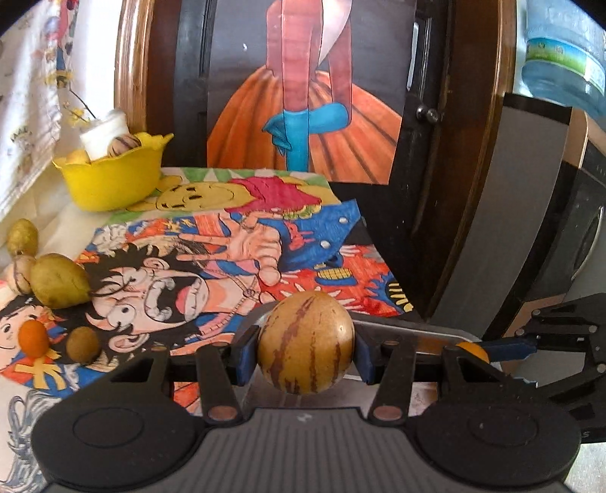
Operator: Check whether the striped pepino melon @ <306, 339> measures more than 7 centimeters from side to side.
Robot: no
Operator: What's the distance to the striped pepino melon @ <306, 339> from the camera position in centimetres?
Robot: 11.9 centimeters
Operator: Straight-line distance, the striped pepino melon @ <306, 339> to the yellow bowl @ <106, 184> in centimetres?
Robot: 38.5 centimeters
